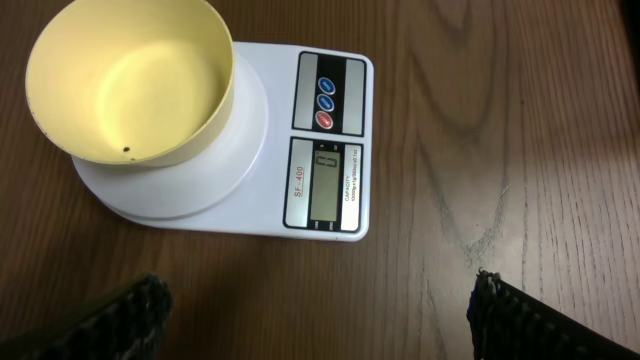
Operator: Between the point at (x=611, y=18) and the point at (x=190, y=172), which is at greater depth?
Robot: Of the point at (x=611, y=18) and the point at (x=190, y=172), the one farther from the camera is the point at (x=611, y=18).
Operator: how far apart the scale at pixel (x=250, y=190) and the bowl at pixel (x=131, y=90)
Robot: The bowl at pixel (x=131, y=90) lies at a distance from the scale at pixel (x=250, y=190) of about 4.3 in.
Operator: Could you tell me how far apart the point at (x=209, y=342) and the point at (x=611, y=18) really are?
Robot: In the real scene, the point at (x=209, y=342) and the point at (x=611, y=18) are separated by 17.3 in, point to point.
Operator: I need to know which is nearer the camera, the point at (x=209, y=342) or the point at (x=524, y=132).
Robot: Out of the point at (x=209, y=342) and the point at (x=524, y=132), closest to the camera is the point at (x=209, y=342).
